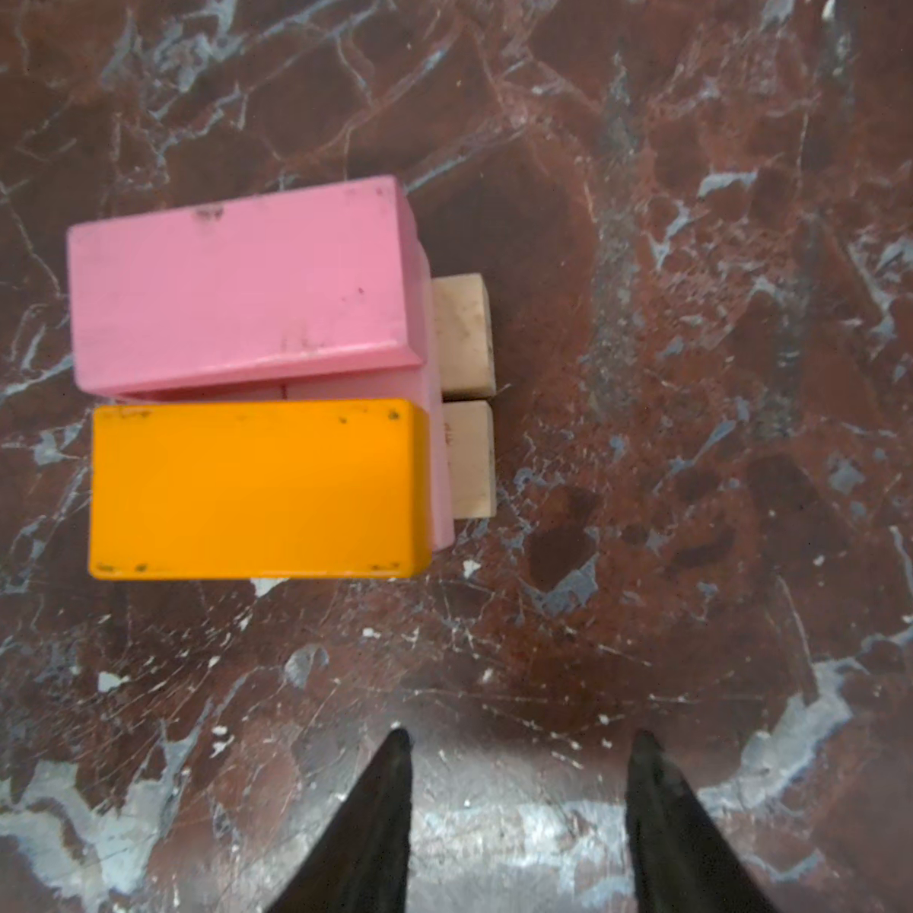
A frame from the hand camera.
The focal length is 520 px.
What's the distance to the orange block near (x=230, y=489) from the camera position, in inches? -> 3.5in.
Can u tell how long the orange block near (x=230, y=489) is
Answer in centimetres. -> 5.9cm.
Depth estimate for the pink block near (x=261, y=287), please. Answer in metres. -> 0.090m.
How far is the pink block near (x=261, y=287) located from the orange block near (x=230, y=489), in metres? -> 0.033m.
